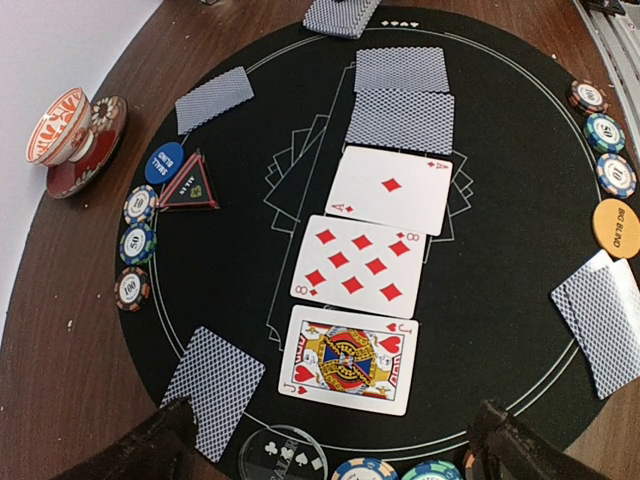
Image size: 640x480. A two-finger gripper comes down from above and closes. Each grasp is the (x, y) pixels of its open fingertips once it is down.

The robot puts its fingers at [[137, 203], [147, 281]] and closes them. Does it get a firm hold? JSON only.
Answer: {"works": false, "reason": "too_narrow"}

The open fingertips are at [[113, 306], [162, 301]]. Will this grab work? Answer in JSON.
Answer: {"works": false, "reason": "slips"}

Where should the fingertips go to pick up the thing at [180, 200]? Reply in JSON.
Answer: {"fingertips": [[110, 254], [176, 222]]}

